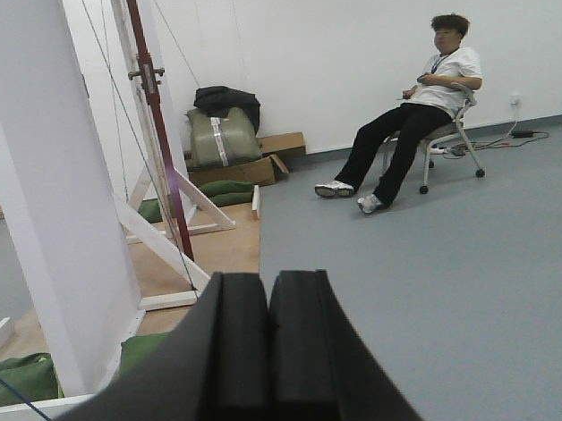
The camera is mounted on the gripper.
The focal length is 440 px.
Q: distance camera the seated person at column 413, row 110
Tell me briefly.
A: Along the camera's viewing axis, the seated person at column 413, row 110 is 3.061 meters out.
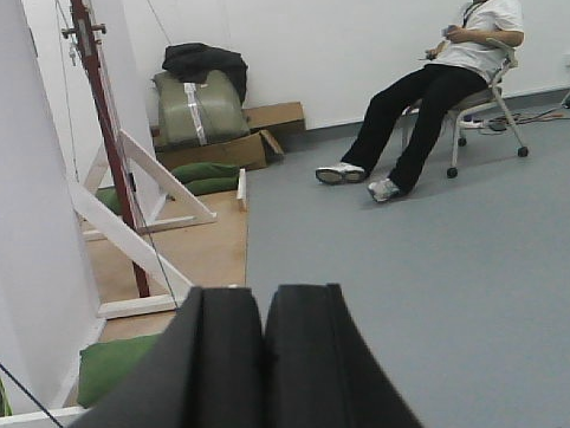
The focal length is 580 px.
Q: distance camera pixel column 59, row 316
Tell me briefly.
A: Along the camera's viewing axis, pixel column 59, row 316 is 1.831 meters out.
